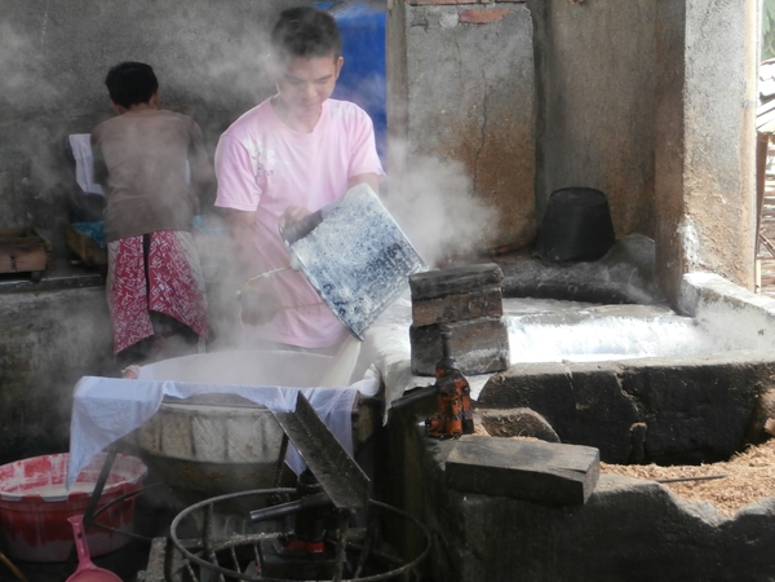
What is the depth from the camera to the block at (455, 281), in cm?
348.0
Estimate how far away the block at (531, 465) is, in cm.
312.0
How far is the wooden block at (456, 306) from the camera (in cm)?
348.0
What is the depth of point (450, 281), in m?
3.457
